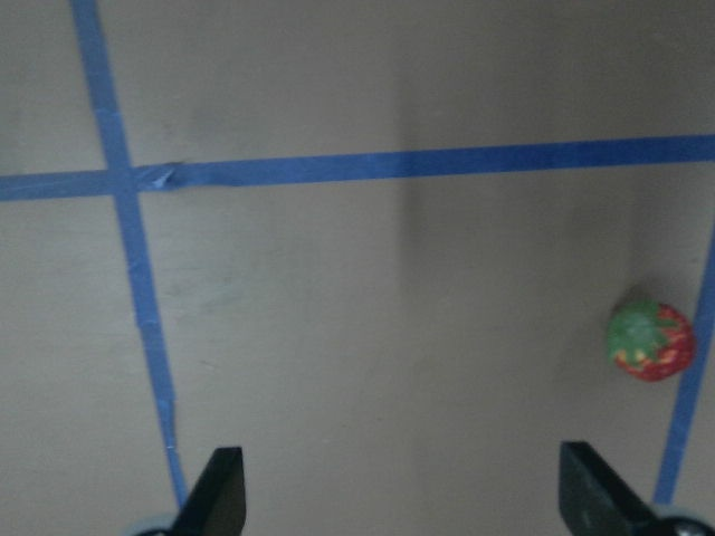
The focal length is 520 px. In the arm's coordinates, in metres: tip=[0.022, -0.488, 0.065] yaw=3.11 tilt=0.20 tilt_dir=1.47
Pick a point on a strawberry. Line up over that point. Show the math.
Strawberry: at (651, 340)
Where the gripper would land: (389, 353)
Gap right in the image ≈ 0.101 m
Gap up in the image ≈ 0.015 m
Image right, in the arm's axes = (cos(yaw), sin(yaw)) = (cos(3.11), sin(3.11)) = (-1.000, 0.032)
Image up, in the arm's axes = (-sin(yaw), cos(yaw)) = (-0.032, -1.000)
Move = gap right × image right + gap up × image up = 0.101 × (-1.000, 0.032) + 0.015 × (-0.032, -1.000) = (-0.101, -0.012) m
Target = tip + move = (0.022, -0.488) + (-0.101, -0.012) = (-0.079, -0.500) m
Distance to move = √((-0.101)² + (-0.012)²) = 0.102 m
Lined up before moving (within 0.02 m)? 0.102 ≥ 0.02, so no
